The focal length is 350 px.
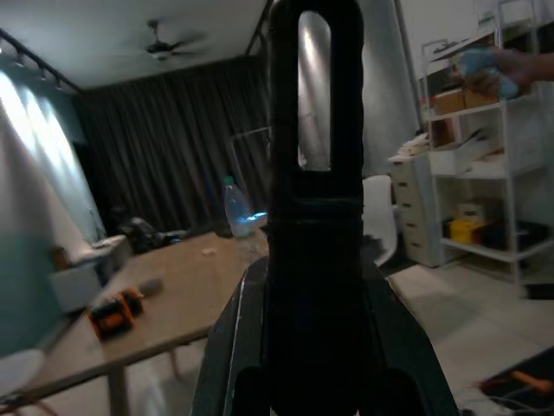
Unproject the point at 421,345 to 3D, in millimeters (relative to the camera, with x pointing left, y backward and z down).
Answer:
(-29, -69, 28)

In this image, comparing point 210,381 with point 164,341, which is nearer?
point 210,381

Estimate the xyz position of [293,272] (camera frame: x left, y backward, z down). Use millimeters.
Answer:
(-3, -76, 14)

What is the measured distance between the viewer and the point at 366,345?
74mm

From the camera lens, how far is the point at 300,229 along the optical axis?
0.07 m

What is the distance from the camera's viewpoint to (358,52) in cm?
7.5

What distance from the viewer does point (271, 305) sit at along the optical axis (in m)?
0.08

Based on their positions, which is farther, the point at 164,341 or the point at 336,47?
the point at 164,341

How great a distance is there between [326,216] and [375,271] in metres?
0.02

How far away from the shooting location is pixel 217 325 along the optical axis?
0.08m

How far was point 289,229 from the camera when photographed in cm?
7.5

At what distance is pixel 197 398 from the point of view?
6.3cm

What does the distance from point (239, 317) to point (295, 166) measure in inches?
1.36

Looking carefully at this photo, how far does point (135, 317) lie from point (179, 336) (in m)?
0.24

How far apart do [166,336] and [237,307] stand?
2.599 ft

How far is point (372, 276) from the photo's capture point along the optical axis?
0.278ft

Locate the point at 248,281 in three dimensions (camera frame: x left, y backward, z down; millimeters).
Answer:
(7, -87, 18)

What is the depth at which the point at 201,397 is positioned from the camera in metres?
0.06

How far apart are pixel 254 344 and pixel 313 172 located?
0.121 ft
